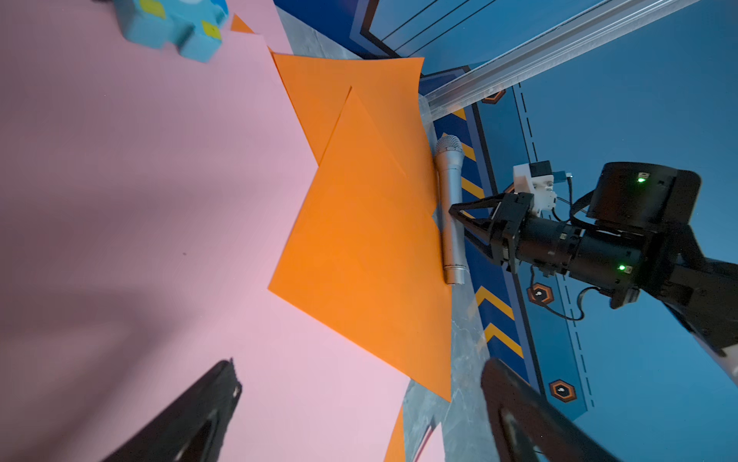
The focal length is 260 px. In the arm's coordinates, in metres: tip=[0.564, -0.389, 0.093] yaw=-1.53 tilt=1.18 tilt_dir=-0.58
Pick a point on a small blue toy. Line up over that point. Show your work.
Small blue toy: pixel (176, 24)
Where the gripper would land: (254, 364)
Offset right in the picture ≈ -0.075 m
Offset up in the picture ≈ 0.134 m
Picture right, in the arm's axes = (cos(yaw), sin(yaw)) = (cos(-1.53), sin(-1.53)) = (0.041, -0.999)
Picture up, in the arm's axes = (-sin(yaw), cos(yaw)) = (0.999, 0.041)
Move = offset right × picture right + offset up × picture up = -0.075 × (0.041, -0.999) + 0.134 × (0.999, 0.041) = (0.131, 0.080) m
New position = tip + move = (0.564, -0.389) + (0.131, 0.080) = (0.695, -0.309) m
Distance to move = √(0.131² + 0.080²) = 0.153 m
Lined up before the move (within 0.02 m)? 0.153 ≥ 0.02, so no
